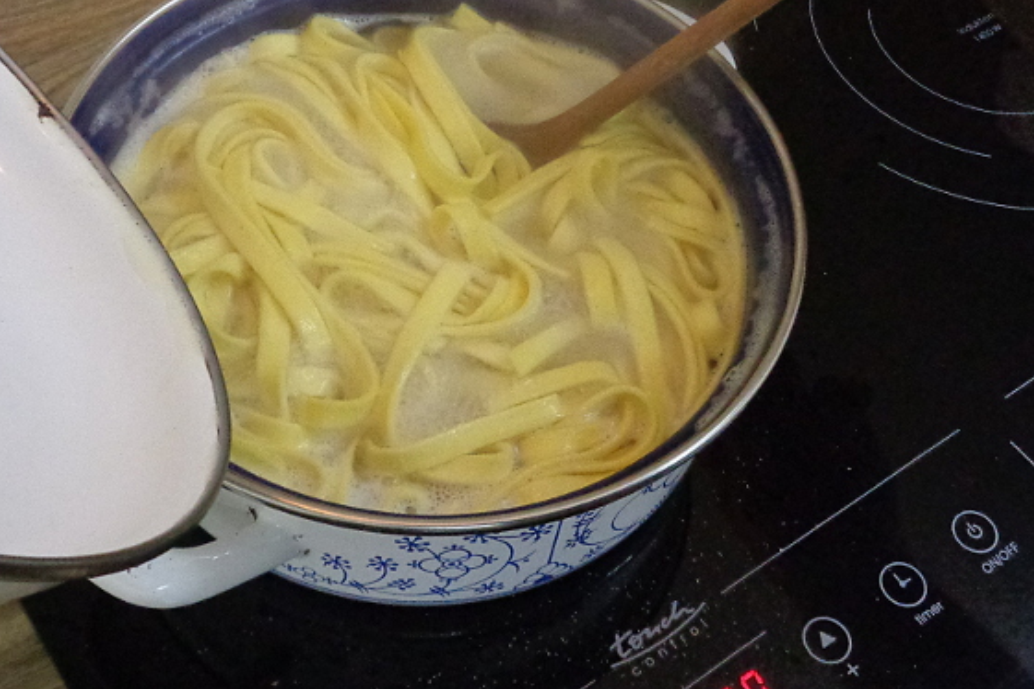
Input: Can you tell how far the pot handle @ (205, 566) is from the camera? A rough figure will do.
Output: about 34 centimetres
